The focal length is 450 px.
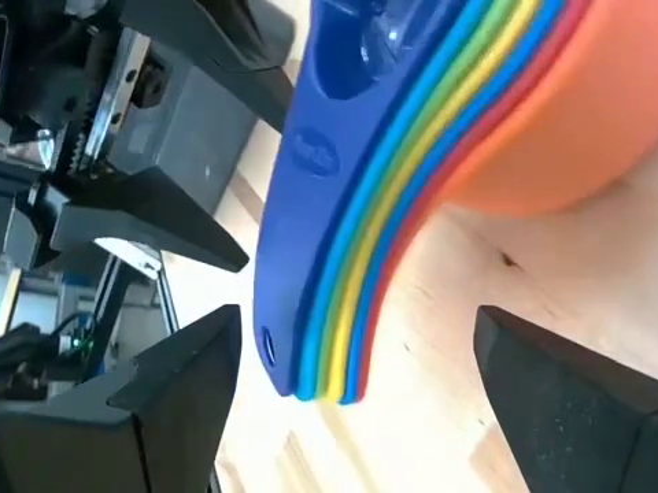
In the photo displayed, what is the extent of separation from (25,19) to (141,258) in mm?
361

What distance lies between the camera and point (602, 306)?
11.7 centimetres

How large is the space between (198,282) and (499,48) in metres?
0.331

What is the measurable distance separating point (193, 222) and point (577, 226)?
0.156 meters

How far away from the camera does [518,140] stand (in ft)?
0.287

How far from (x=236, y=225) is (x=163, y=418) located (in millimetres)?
274

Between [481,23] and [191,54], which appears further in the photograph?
[191,54]

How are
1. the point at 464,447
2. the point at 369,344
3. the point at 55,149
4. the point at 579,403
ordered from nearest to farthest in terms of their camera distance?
the point at 579,403, the point at 369,344, the point at 464,447, the point at 55,149

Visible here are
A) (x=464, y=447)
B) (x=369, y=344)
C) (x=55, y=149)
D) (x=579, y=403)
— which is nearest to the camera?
(x=579, y=403)

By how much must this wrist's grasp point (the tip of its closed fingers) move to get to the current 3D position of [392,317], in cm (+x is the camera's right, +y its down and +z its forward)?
(1.7, 0.9, 6.8)

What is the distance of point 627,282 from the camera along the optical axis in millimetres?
113

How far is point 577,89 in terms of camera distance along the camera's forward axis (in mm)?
82

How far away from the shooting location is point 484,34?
7.7 centimetres

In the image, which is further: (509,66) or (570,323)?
(570,323)

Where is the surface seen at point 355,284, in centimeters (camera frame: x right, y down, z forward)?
(0.6, 0.9, 10.3)

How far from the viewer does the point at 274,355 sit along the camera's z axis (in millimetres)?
120

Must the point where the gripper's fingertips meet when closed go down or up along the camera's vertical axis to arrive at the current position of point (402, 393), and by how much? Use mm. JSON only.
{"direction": "down", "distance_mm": 35}

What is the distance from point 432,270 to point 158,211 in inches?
4.89

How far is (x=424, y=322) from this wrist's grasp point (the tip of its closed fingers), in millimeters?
61

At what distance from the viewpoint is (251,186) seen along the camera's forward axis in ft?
1.063

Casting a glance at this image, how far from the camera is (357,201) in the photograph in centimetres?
9.4

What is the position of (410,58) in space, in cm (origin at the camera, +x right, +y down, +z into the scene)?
(1.5, -3.5, 8.2)

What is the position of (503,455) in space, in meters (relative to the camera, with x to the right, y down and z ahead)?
(0.051, 0.062, 0.129)

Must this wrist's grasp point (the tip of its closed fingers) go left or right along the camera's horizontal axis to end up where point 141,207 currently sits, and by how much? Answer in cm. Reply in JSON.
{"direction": "left", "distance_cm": 9.3}

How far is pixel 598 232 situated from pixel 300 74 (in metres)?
0.091

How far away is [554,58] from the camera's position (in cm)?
7.7

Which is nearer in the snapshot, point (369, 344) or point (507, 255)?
point (369, 344)
